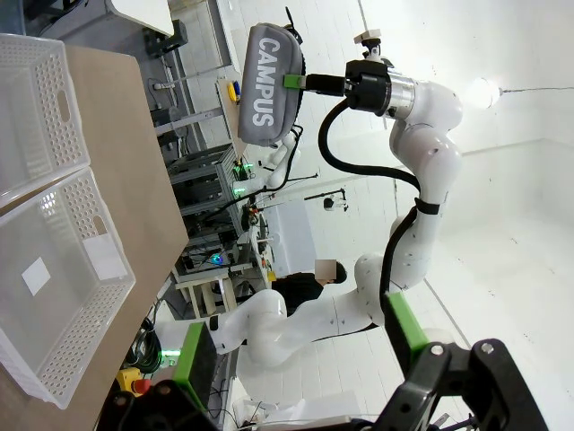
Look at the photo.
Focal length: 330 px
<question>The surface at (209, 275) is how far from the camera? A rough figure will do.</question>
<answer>It's roughly 2.8 metres from the lens.</answer>
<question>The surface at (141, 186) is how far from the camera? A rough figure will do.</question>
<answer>It's roughly 0.8 metres from the lens.</answer>
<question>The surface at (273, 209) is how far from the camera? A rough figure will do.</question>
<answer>It's roughly 3.3 metres from the lens.</answer>
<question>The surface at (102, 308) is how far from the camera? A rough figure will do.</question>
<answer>It's roughly 0.4 metres from the lens.</answer>
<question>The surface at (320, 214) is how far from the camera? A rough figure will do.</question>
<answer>It's roughly 4.1 metres from the lens.</answer>
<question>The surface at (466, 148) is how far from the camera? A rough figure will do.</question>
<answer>It's roughly 3.9 metres from the lens.</answer>
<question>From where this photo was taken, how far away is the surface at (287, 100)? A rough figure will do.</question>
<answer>Approximately 0.5 metres.</answer>
